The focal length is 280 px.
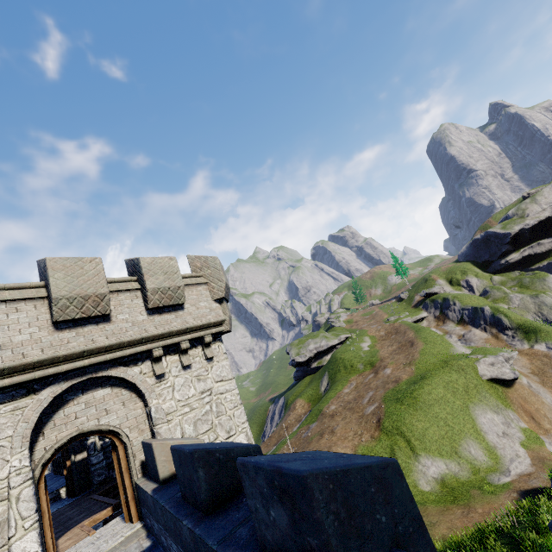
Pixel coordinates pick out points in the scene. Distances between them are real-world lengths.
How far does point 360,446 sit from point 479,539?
12.9 metres

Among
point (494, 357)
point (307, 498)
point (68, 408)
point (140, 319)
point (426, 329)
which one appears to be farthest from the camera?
point (426, 329)

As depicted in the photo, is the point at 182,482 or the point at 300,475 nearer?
the point at 300,475

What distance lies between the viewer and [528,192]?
194 feet

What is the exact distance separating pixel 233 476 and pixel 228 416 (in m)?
5.91

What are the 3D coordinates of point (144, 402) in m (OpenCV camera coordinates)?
(-4.17, 4.01, 8.76)

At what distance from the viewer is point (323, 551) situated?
2.30m

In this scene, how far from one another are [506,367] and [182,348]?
3161 centimetres

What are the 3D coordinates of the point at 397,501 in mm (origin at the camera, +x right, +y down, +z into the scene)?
(1228, 2286, 2797)

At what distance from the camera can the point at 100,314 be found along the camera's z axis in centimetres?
811

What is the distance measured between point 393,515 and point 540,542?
15.4 meters

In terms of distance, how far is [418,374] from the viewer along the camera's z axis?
102 ft

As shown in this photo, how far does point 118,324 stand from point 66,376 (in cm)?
181

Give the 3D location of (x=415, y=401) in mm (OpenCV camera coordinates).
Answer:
(13485, 12149, 26719)

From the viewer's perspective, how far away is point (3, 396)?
663 centimetres

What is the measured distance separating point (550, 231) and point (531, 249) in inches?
211

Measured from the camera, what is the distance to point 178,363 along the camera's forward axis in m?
9.86

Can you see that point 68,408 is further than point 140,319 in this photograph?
No

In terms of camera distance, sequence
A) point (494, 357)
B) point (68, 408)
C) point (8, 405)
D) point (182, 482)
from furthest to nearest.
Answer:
point (494, 357) → point (68, 408) → point (8, 405) → point (182, 482)

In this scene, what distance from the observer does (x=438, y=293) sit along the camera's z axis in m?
55.4

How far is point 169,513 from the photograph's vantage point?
5.08 meters

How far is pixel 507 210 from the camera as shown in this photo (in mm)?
65938

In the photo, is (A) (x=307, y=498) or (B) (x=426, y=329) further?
(B) (x=426, y=329)
